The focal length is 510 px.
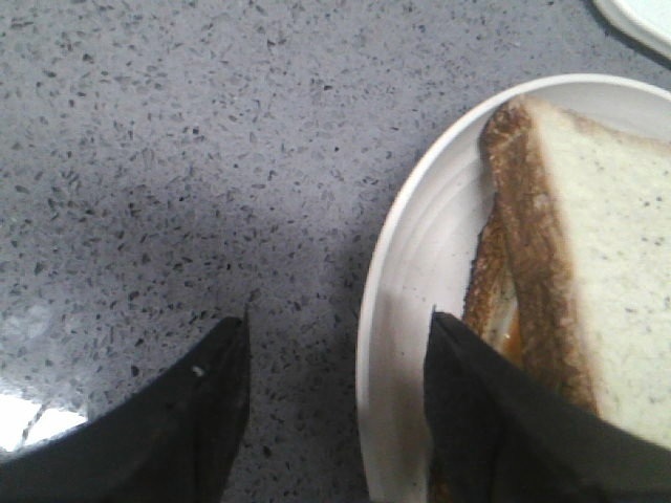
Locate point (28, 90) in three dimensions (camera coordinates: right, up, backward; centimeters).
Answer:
(-8.4, 3.8, -14.2)

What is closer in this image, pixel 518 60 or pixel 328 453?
pixel 328 453

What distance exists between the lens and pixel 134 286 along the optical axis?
0.458ft

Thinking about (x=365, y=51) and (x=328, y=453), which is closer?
(x=328, y=453)

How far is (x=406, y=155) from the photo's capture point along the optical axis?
0.577ft

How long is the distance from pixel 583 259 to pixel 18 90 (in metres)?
0.16

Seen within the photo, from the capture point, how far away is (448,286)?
167 millimetres

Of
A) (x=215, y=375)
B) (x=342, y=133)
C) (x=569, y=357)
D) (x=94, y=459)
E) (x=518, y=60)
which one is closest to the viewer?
(x=94, y=459)

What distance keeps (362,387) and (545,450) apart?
0.209 feet

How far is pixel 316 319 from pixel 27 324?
7.5 centimetres

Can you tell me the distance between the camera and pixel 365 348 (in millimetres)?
128

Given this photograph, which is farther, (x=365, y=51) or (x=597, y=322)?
(x=365, y=51)

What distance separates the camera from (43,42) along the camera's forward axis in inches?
5.73

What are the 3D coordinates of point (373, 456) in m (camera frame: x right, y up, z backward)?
(0.009, -0.054, -0.122)

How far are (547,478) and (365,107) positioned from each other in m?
0.13

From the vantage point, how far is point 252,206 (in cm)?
15.4

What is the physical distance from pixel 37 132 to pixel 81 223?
0.03m

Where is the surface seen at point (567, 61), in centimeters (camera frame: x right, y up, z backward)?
(9.3, 6.7, -20.9)

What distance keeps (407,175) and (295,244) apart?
47 mm

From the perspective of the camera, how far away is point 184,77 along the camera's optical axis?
156 millimetres

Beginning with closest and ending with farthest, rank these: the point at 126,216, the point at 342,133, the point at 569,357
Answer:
the point at 569,357 → the point at 126,216 → the point at 342,133

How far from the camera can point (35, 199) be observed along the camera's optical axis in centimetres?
13.6

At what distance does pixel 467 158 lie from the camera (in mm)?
169
